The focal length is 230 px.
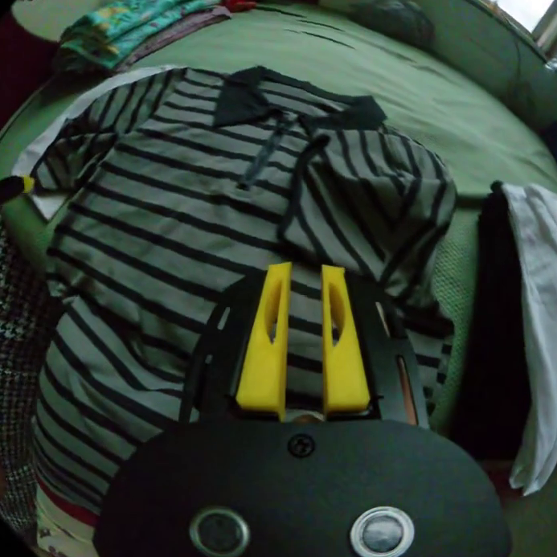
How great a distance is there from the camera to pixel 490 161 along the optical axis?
31.5 cm

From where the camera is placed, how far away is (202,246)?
0.232 metres

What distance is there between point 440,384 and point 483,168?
1.428ft

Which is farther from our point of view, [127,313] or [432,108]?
[432,108]

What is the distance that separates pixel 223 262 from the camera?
22.8 centimetres

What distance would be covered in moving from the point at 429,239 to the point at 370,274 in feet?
0.261

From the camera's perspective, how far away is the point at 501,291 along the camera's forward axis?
0.173 m

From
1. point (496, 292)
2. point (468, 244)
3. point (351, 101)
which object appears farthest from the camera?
point (351, 101)

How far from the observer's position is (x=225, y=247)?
0.762 feet

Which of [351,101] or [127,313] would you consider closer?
[127,313]

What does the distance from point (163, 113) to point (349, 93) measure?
0.327m

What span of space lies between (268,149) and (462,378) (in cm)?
37.6

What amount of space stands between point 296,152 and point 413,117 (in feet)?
0.936

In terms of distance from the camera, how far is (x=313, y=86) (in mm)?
310

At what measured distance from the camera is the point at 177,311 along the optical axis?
0.710 feet

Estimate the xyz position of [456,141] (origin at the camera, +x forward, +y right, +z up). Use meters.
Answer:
(0.315, 0.356, 0.283)

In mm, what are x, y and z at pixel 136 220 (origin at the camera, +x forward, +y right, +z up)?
(239, -172, 67)

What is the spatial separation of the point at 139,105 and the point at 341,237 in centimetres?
39.4

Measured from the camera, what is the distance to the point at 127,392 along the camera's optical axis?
0.186 meters

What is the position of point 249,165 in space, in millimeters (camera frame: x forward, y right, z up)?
(254, -38, 136)

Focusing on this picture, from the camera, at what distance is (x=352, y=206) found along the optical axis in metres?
0.239

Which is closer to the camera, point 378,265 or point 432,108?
point 378,265

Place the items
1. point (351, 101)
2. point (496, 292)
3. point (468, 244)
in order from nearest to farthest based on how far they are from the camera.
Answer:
point (496, 292) → point (468, 244) → point (351, 101)
